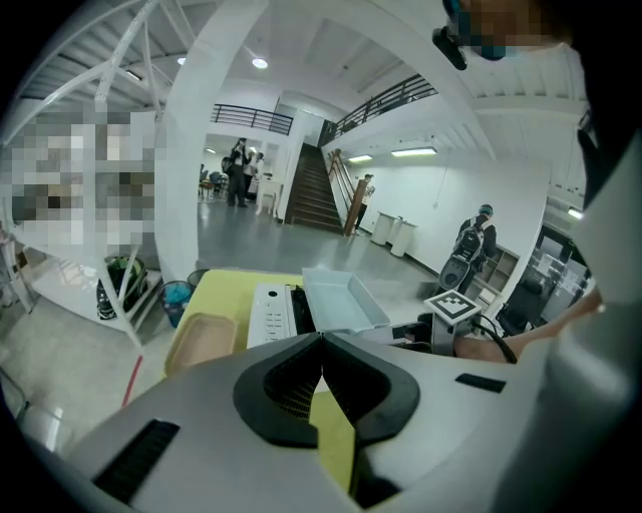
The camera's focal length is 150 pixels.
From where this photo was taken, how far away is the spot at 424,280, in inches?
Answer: Somewhere near 83.1 in.
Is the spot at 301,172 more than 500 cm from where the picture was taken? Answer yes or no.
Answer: No
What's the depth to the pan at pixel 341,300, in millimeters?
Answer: Depth: 386 mm.
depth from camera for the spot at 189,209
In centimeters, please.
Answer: Roughly 80.2 cm from the viewpoint.
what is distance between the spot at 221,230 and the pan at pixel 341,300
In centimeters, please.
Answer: Roughly 211.3 cm in a straight line.
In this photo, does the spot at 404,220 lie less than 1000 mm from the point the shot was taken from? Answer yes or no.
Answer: No
